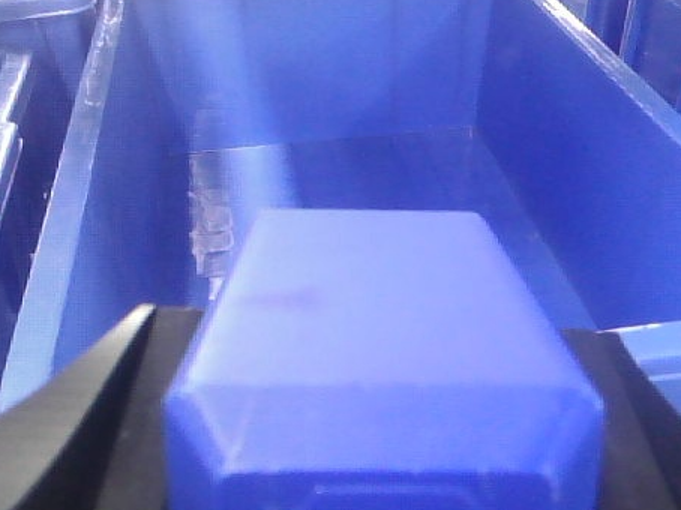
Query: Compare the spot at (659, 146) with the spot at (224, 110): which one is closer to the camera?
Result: The spot at (659, 146).
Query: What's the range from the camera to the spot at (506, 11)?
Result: 0.635 metres.
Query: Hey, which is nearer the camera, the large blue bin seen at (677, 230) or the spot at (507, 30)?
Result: The large blue bin seen at (677, 230).
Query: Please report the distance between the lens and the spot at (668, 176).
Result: 0.418 metres.
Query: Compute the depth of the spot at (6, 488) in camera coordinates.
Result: 0.071 metres.
